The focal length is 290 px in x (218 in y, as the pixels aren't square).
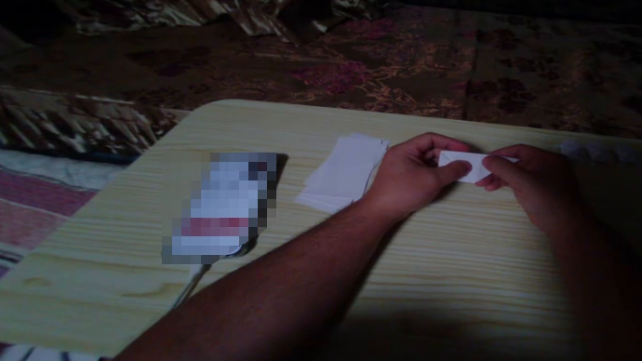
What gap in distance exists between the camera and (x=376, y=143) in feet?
1.315

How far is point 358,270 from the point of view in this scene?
10.95 inches

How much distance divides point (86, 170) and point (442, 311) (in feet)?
3.237

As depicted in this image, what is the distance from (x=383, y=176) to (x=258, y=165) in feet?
0.541

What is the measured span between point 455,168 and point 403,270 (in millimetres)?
142

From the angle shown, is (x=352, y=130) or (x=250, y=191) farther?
(x=352, y=130)

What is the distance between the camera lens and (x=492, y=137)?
0.366m

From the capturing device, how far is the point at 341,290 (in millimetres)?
268

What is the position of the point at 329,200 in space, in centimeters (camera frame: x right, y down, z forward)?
(1.1, 3.0, 35.8)

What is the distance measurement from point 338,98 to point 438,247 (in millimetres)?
601

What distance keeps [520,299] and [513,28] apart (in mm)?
1219

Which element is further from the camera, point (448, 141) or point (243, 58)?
point (243, 58)

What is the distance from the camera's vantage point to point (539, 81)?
68.0 centimetres

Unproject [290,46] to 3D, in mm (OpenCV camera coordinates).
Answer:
(-97, -572, 969)

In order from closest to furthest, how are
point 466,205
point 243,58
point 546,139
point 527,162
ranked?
point 527,162, point 466,205, point 546,139, point 243,58

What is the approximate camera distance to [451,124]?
15.94 inches

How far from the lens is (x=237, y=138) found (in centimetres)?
45.2

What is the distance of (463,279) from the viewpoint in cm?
26.5

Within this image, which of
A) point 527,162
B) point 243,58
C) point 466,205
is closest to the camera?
point 527,162

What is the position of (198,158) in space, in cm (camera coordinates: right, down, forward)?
(-14.1, -3.8, 42.3)

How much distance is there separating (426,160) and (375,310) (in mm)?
191

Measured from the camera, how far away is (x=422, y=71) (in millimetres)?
785
